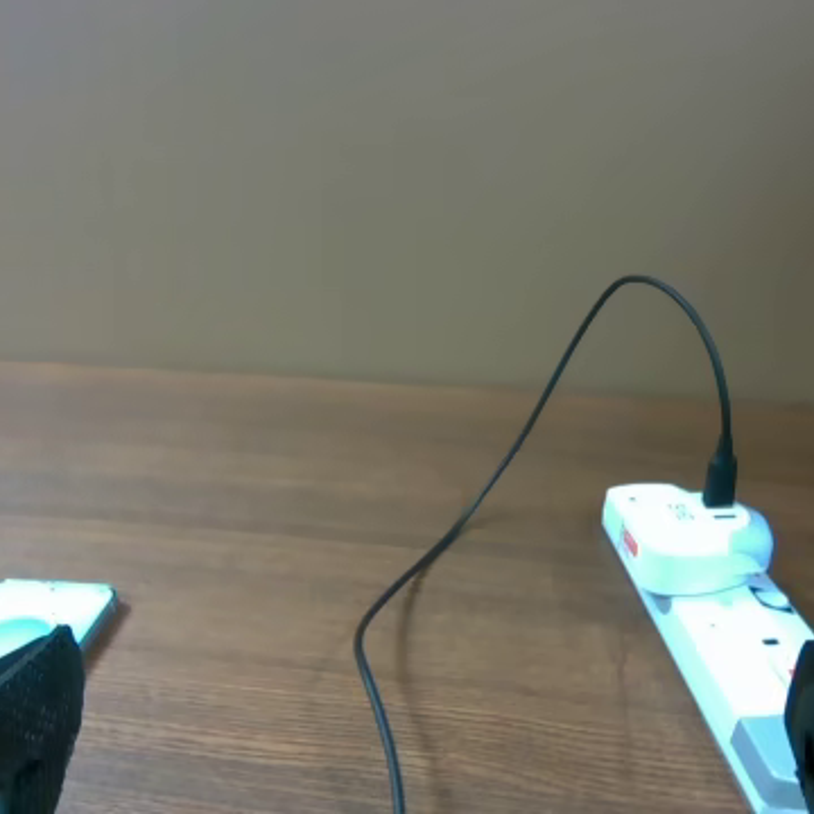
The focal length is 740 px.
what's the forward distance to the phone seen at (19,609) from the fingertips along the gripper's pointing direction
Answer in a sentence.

Counting only the direction the gripper points, the phone seen at (19,609) is ahead of the jaw tips by 8.4 in.

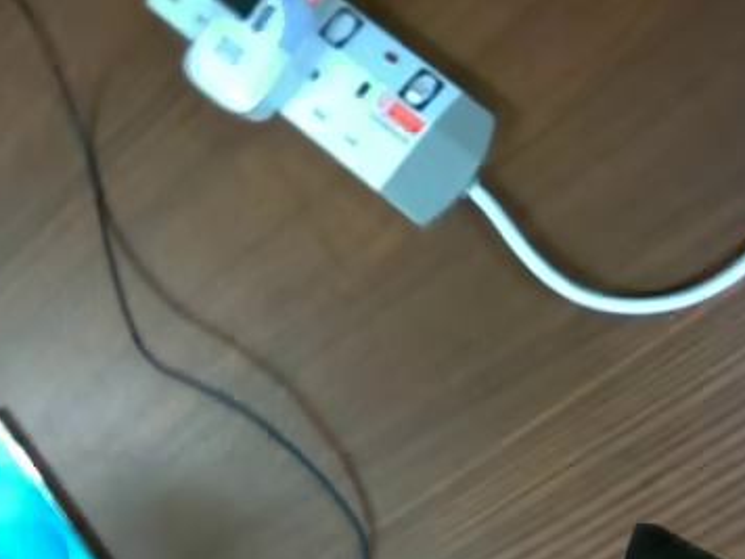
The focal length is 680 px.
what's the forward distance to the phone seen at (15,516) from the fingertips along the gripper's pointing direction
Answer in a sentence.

Counting only the direction the gripper points, the phone seen at (15,516) is ahead of the jaw tips by 11.0 in.

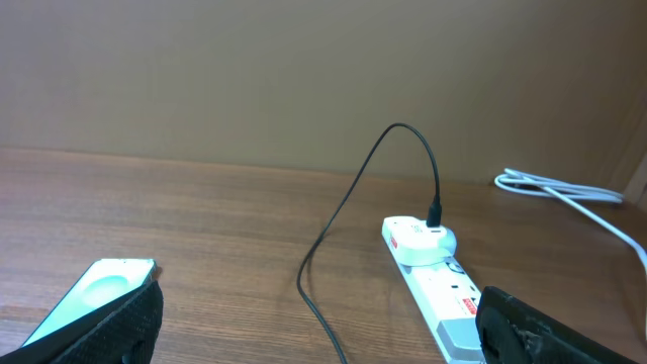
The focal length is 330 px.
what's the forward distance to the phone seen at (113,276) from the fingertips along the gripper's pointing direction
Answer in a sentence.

Counting only the direction the gripper points, the phone seen at (113,276) is ahead of the jaw tips by 7.6 in.

